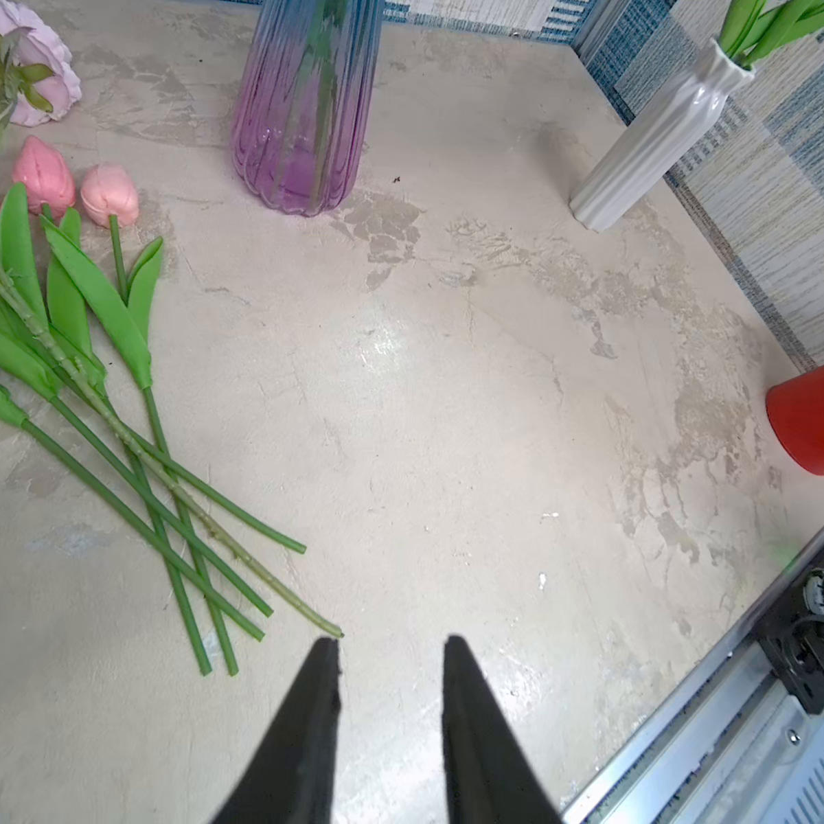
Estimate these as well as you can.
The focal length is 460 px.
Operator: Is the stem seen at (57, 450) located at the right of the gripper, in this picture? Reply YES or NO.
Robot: NO
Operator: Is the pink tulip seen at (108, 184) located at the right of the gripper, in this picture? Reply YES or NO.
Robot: NO
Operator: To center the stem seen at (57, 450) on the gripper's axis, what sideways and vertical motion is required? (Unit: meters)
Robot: left by 0.189 meters; down by 0.053 meters
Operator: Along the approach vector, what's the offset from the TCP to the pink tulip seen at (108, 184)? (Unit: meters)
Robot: 0.275 meters
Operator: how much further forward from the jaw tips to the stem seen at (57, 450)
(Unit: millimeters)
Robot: 157 millimeters
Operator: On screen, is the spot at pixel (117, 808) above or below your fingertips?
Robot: below
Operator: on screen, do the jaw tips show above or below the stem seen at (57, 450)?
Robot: below
